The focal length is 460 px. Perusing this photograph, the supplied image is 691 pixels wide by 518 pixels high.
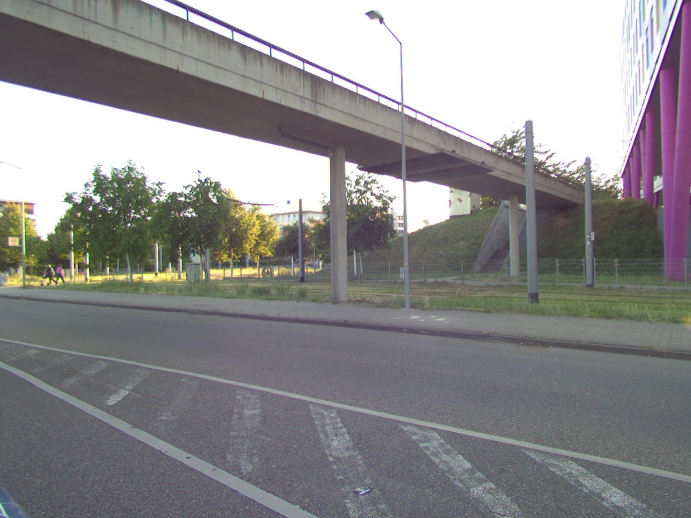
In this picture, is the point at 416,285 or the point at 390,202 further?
the point at 390,202

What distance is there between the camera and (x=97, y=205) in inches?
1083

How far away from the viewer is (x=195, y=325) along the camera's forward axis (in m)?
12.2

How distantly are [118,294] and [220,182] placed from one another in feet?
25.4

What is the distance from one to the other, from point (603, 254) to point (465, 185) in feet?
40.7

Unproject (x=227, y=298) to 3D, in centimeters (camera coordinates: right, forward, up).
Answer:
(-503, 1951, -165)

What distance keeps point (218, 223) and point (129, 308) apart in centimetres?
756

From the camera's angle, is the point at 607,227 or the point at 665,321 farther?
the point at 607,227

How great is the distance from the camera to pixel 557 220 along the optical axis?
124ft

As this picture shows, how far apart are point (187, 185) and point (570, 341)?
66.1 ft

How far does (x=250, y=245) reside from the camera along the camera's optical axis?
55846 mm

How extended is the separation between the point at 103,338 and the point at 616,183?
74.8 meters

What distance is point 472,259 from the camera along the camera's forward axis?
38.5 meters

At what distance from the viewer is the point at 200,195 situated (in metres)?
24.1

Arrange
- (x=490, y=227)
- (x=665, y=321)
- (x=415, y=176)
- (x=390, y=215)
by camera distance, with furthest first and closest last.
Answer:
(x=490, y=227), (x=390, y=215), (x=415, y=176), (x=665, y=321)

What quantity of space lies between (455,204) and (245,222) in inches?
983

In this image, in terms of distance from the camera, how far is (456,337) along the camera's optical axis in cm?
986

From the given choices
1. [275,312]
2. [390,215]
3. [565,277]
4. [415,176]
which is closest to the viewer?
[275,312]

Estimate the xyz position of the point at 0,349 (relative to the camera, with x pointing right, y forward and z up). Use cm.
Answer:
(-618, 822, -158)

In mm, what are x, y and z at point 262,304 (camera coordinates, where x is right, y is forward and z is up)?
(-3143, 17307, -1658)

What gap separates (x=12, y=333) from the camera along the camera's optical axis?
34.1 feet

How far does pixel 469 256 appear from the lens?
127ft

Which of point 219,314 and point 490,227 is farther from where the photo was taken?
point 490,227
